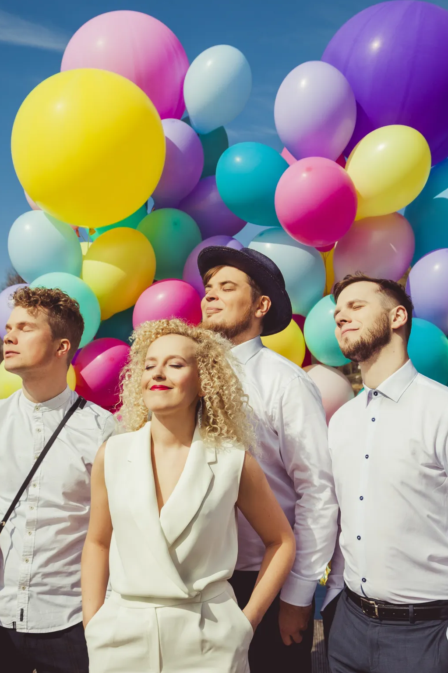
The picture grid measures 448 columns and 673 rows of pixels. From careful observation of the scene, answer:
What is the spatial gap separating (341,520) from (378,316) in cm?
63

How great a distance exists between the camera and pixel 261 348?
7.84 feet

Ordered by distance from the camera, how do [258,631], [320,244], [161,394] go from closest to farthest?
[161,394] < [258,631] < [320,244]

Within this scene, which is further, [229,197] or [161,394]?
[229,197]

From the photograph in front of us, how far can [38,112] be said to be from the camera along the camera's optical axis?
324 centimetres

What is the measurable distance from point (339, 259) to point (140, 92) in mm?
1399

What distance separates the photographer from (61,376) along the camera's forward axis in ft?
7.50

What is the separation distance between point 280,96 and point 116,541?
108 inches

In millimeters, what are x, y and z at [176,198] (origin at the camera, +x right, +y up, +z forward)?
(-289, 833, 4020)

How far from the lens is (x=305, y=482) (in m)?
2.15

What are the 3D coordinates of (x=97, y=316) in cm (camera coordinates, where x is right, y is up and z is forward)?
(-67, 11, 357)

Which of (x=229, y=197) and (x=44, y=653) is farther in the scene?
(x=229, y=197)

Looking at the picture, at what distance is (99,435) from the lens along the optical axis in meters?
2.21

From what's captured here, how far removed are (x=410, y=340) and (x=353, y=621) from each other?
1761 millimetres

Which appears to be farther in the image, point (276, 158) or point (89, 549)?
point (276, 158)

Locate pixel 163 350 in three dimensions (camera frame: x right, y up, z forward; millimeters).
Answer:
(-168, -36, 1842)

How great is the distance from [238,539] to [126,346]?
1.66 metres

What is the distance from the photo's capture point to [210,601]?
1.71 m

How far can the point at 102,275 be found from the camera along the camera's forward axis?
357 centimetres

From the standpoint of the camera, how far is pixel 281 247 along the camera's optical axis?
3649mm

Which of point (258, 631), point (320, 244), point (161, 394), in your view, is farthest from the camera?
point (320, 244)

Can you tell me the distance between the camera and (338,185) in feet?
10.8

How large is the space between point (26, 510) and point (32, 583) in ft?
0.72
